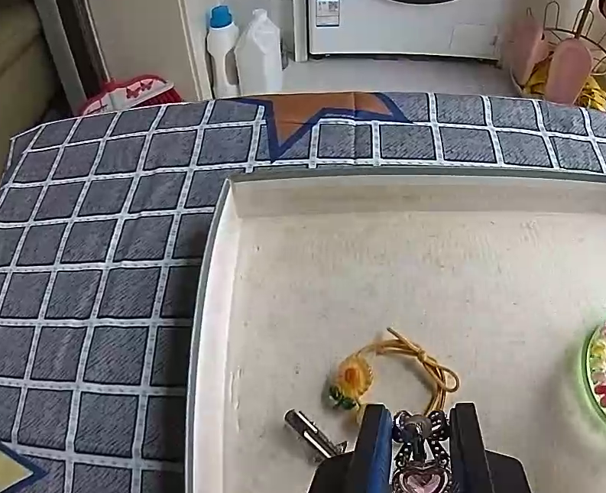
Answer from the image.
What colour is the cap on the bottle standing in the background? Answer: The bottle's cap is blue.
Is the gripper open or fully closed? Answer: It is partly open, with a gap between its two jaws where a metal ornament can be seen.
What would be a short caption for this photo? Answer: Gripper over small trinkets in a tray
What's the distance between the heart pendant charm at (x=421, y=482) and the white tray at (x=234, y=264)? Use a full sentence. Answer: The actual distance between the heart pendant charm at (x=421, y=482) and the white tray at (x=234, y=264) is close to 0.177 metres.
